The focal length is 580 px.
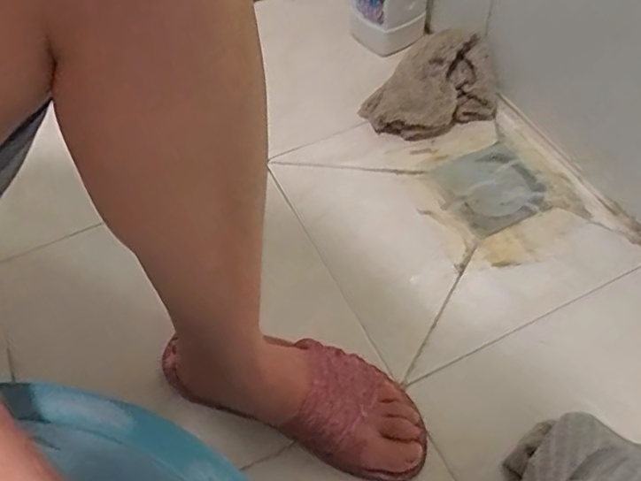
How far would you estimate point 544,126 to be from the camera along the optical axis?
1.972 ft

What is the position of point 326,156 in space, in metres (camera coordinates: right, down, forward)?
(0.006, -0.095, 0.657)

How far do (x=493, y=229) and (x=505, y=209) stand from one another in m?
0.034

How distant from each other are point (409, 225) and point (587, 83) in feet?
0.701

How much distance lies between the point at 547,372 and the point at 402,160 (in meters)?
0.264

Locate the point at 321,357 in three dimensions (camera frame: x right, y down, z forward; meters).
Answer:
(0.001, 0.095, 0.470)

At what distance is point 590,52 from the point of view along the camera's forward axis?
42.2 centimetres

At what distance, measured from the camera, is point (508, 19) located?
0.575 metres

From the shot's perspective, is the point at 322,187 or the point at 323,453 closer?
the point at 323,453

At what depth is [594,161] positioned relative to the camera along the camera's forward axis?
0.556 meters

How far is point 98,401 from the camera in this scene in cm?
29.2

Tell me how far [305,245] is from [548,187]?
258 millimetres

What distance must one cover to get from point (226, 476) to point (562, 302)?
1.232ft

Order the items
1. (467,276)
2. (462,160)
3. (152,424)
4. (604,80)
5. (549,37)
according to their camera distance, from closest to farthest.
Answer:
(152,424), (604,80), (549,37), (467,276), (462,160)

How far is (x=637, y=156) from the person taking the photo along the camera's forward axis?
0.485 m

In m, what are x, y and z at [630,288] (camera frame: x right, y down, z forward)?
(0.285, 0.044, 0.536)

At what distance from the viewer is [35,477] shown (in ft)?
0.811

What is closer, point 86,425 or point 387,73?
point 86,425

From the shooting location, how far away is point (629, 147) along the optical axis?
477mm

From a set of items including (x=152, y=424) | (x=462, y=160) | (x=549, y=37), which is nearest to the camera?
(x=152, y=424)

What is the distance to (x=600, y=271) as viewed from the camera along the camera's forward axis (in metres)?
0.547

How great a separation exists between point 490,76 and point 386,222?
0.639 ft
